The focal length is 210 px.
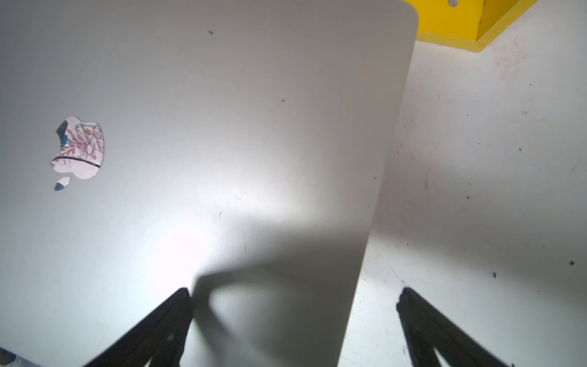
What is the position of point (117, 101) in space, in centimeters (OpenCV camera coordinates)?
(-9.8, -4.1, 11.3)

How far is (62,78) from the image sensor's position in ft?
0.42

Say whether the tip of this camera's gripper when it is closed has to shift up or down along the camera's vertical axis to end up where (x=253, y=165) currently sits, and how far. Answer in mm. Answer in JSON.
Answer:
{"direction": "up", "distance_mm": 57}

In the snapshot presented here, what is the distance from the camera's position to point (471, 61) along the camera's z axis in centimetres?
22.2

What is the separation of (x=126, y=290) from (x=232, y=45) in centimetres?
12.6

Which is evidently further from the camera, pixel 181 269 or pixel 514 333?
pixel 514 333

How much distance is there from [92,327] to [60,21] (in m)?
0.17

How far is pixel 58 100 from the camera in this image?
12.5 centimetres

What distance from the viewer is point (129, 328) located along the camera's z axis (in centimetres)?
10.2

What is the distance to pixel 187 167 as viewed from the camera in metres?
0.10

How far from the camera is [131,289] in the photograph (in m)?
0.10

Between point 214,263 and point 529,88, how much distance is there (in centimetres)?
33.2

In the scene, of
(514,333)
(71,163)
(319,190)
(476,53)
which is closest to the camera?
(319,190)

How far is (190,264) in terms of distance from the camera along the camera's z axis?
9.5 centimetres

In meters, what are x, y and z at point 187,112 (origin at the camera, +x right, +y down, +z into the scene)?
(-0.052, -0.031, 0.099)

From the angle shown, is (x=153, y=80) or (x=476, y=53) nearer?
(x=153, y=80)

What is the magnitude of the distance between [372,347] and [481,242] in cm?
14.8

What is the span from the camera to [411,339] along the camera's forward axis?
0.08 meters

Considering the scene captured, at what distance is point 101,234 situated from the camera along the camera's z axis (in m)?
0.11

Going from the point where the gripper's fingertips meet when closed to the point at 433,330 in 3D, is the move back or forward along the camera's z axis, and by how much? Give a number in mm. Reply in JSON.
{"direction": "back", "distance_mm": 25}

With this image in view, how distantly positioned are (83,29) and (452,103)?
31.5 cm

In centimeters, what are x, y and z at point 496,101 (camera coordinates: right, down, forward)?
(21.3, -7.9, 21.7)

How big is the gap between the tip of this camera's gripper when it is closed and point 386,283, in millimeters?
157

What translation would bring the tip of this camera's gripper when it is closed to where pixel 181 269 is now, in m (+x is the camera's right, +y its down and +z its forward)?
(-0.053, -0.012, 0.001)

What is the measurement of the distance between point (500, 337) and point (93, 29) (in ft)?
1.31

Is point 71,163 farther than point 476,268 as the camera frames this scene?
No

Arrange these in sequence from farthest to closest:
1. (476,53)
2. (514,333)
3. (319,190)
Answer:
1. (476,53)
2. (514,333)
3. (319,190)
